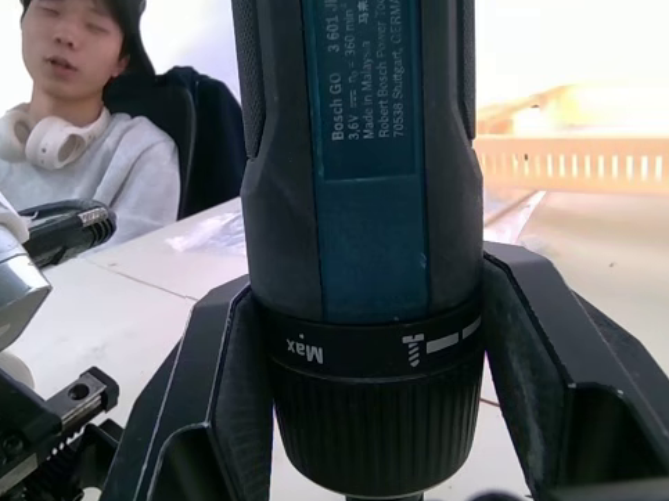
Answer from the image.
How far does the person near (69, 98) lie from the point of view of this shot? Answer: 84.3 centimeters.
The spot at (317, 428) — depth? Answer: 8.6 centimeters.
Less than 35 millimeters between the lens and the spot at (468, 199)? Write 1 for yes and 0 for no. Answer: 0
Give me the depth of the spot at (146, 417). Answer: 6.4 centimeters.
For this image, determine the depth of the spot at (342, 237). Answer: 7.3 centimeters.
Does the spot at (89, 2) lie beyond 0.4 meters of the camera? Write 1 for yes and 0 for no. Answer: 1
